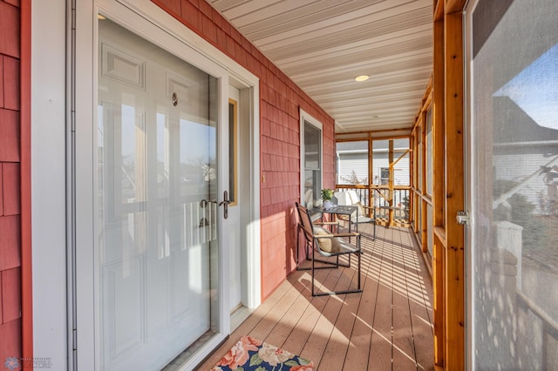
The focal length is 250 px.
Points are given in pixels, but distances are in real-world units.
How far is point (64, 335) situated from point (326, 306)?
1.96m

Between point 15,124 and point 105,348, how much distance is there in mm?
1072

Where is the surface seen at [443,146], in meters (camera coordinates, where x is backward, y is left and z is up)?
(-1.47, -0.96, 0.23)

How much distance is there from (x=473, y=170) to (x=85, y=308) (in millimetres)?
1738

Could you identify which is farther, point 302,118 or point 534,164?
point 302,118

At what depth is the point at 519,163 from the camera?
676mm

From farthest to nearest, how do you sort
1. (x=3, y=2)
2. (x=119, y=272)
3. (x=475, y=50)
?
(x=119, y=272)
(x=475, y=50)
(x=3, y=2)

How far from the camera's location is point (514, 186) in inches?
27.7

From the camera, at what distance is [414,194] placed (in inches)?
215

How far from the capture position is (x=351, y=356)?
172 centimetres

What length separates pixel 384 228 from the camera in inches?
227

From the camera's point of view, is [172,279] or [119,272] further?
[172,279]

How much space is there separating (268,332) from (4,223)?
1.77 meters

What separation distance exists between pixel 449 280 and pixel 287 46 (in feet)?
7.21

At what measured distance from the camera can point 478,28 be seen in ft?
3.36

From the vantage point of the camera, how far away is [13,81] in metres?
0.87

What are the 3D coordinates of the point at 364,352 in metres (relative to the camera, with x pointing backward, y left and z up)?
(-1.77, -0.59, -1.17)

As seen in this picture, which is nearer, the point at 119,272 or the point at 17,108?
the point at 17,108

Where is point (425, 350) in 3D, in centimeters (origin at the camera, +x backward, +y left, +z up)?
(-177, -103, -116)

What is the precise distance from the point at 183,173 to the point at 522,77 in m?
1.61

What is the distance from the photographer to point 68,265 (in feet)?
3.27

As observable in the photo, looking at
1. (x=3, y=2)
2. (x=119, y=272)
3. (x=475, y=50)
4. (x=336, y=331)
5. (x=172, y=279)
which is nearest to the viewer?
(x=3, y=2)

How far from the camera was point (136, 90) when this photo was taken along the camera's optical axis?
136 cm
